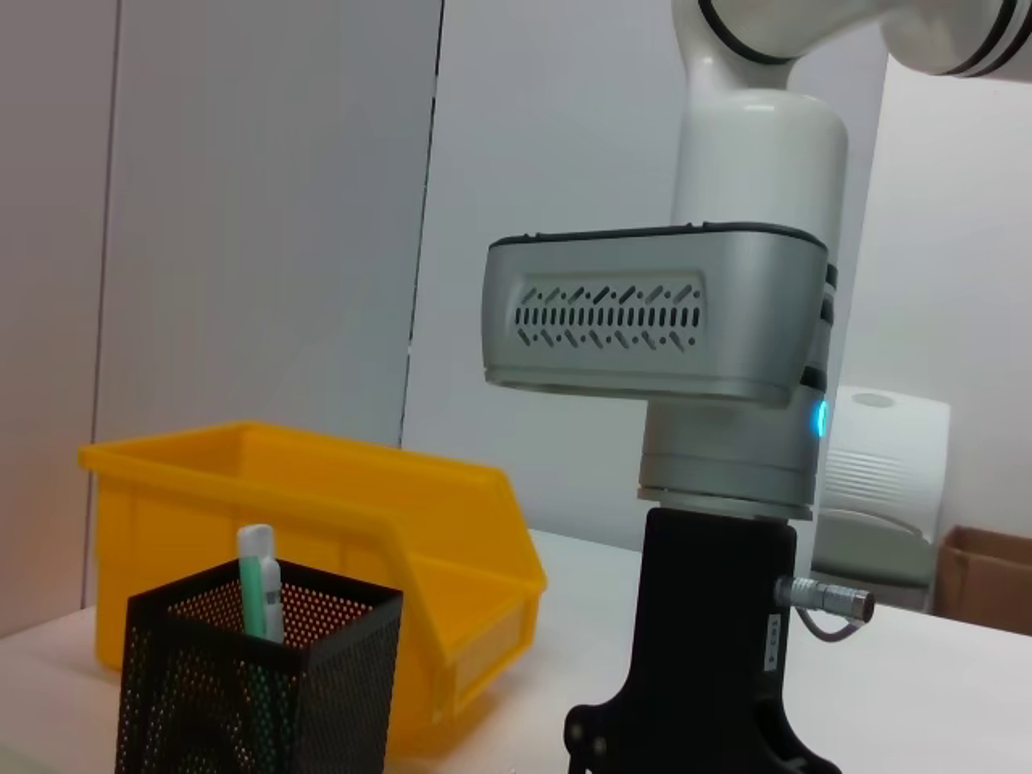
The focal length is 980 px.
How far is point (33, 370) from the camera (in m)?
0.54
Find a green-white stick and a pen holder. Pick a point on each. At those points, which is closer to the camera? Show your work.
Green-white stick: at (258, 586), depth ≈ 36.9 cm
Pen holder: at (258, 679), depth ≈ 31.5 cm
Comparison: 31.5 < 36.9
Closer: pen holder
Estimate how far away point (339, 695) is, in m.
0.33
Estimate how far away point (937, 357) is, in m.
2.49
